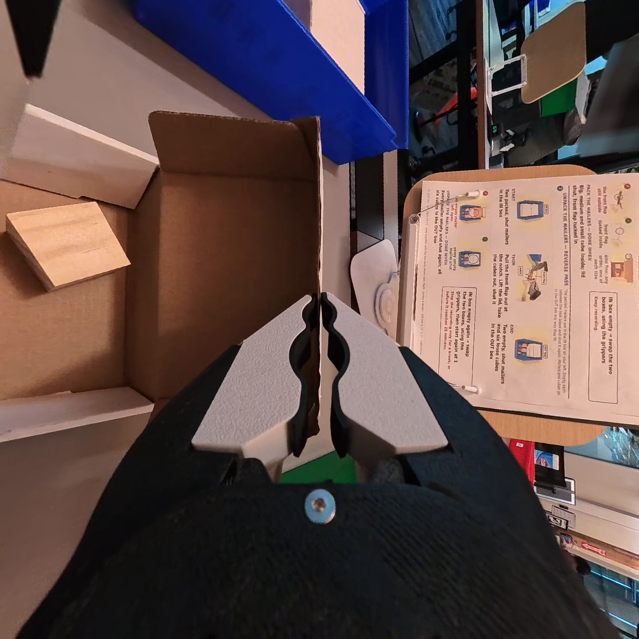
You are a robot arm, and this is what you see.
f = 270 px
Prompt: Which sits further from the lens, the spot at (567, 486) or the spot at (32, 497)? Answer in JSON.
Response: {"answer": "spot at (567, 486)"}

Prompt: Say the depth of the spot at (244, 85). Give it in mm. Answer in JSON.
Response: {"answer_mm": 261}

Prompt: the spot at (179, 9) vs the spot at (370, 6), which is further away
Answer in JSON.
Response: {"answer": "spot at (370, 6)"}

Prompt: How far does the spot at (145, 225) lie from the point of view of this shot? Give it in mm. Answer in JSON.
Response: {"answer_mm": 182}

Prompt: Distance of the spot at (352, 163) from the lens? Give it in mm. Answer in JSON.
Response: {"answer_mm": 431}

